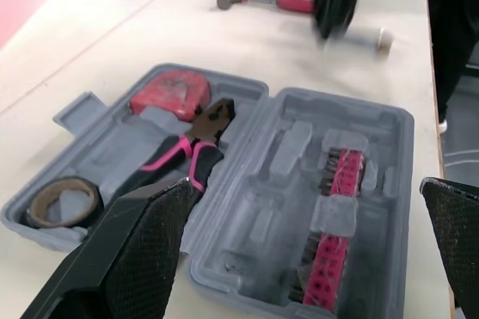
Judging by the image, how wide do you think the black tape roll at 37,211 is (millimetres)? 47
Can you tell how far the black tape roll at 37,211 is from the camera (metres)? 0.223
